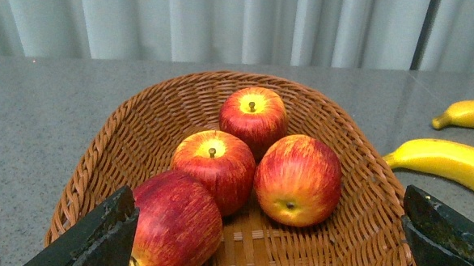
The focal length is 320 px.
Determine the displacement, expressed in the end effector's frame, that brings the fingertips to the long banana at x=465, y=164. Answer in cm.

Shift 22.5 cm right, 12.9 cm down and 18.2 cm forward.

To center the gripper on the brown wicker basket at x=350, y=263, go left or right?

Looks like right.

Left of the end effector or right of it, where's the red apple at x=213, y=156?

Confirmed: left.

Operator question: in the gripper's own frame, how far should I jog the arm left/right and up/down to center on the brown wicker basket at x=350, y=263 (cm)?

Go 7.3 cm right and 12.8 cm down.

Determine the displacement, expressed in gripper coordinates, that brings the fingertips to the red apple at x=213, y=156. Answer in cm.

The fingertips will meet the red apple at x=213, y=156 after a gripper-frame move of 2.5 cm left, 8.1 cm down and 13.1 cm forward.

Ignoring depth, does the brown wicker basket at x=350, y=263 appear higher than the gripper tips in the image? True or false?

False.

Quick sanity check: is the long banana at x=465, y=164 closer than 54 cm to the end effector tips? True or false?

True.

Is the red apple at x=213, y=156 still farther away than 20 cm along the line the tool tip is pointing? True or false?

False.

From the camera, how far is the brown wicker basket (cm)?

Its depth is about 22.5 cm.

